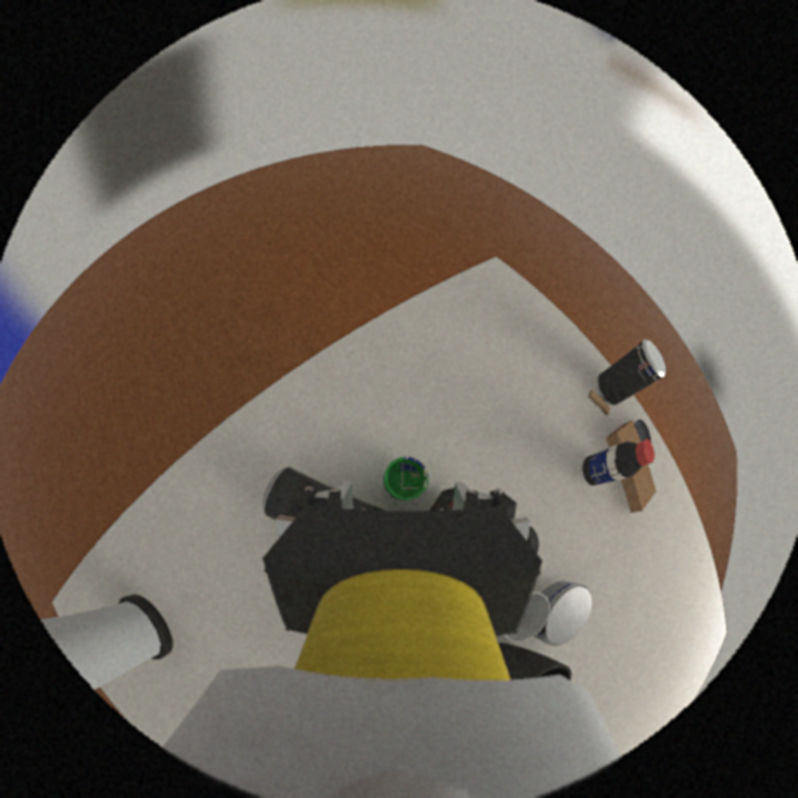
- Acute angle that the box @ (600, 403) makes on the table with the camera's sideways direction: 37°
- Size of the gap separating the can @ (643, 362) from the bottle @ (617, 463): 11.4 centimeters
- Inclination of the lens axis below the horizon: 65°
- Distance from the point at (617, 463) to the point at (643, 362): 16.7 centimeters
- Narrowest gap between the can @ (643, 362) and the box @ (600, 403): 1.0 centimeters
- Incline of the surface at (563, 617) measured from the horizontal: 0°
